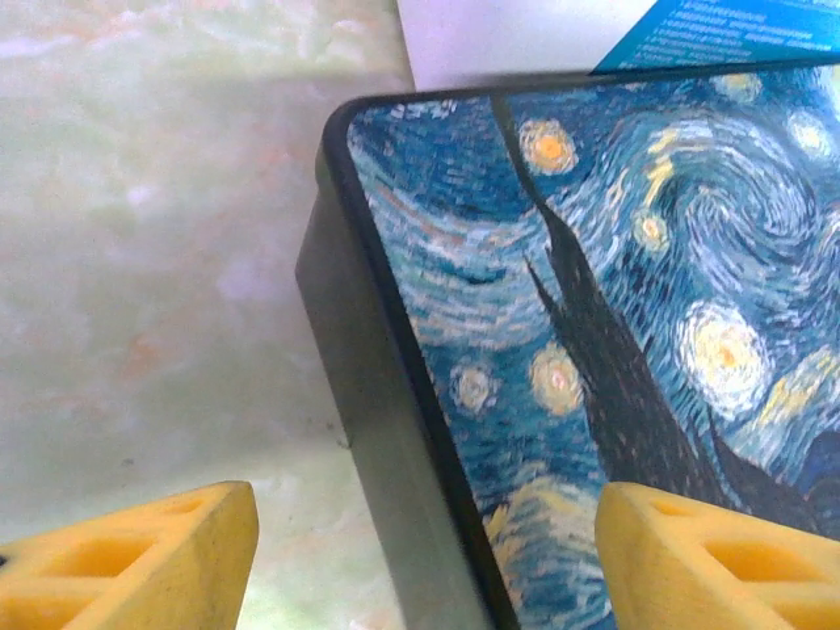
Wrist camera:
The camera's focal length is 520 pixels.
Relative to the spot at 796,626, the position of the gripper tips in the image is higher.
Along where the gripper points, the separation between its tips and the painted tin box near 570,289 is 0.047 m.
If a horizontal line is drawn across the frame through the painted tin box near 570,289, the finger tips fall below it.
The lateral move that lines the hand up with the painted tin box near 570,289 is 0.035 m to the right.
